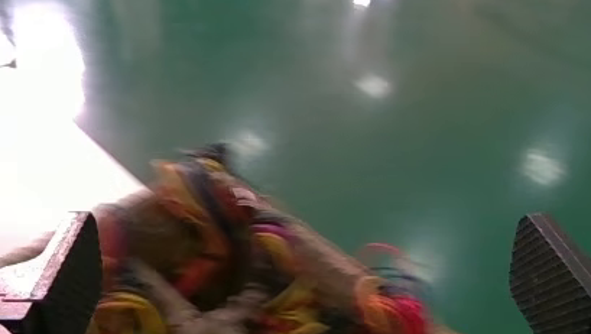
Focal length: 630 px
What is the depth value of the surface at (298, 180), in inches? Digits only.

79.7

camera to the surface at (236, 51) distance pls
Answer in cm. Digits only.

260.0

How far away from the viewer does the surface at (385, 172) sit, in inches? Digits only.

82.4

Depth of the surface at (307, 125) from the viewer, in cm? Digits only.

226.4

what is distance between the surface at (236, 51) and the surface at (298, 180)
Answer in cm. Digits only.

81.3

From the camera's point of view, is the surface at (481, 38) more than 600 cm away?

Nope.

